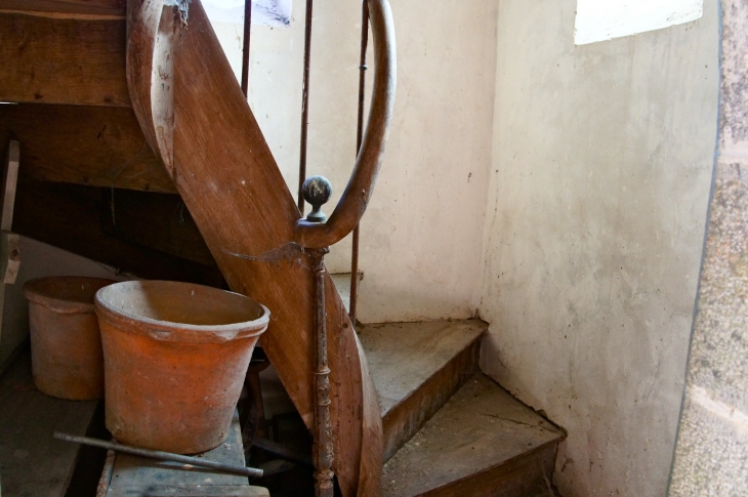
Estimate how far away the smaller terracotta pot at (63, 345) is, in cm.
148.6
